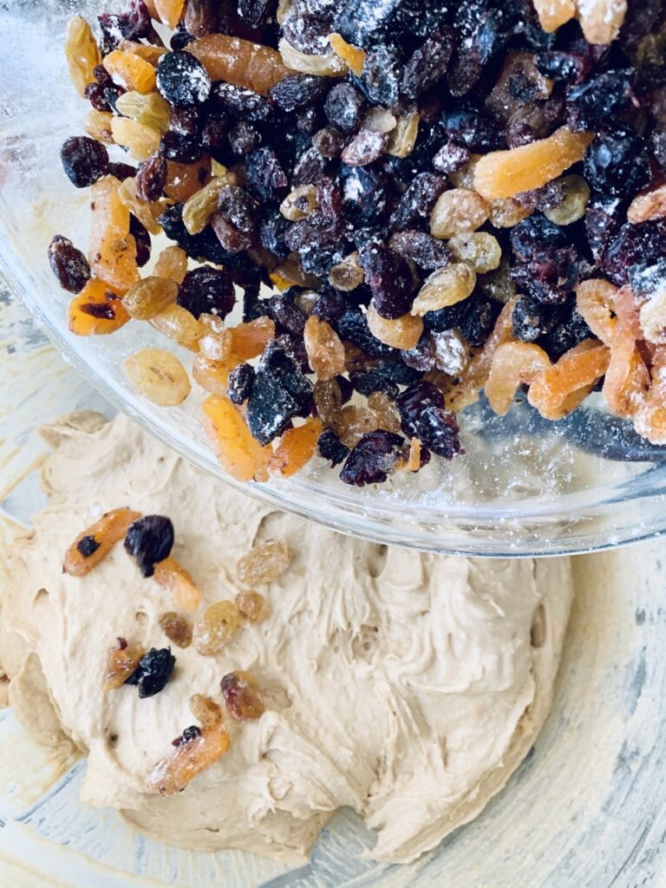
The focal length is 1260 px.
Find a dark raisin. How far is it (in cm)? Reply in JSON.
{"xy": [277, 395], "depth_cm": 28.6}
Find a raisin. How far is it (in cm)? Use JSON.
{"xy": [387, 280], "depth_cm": 27.2}
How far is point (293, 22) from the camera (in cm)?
26.6
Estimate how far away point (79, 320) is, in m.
0.300
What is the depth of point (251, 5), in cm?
27.4
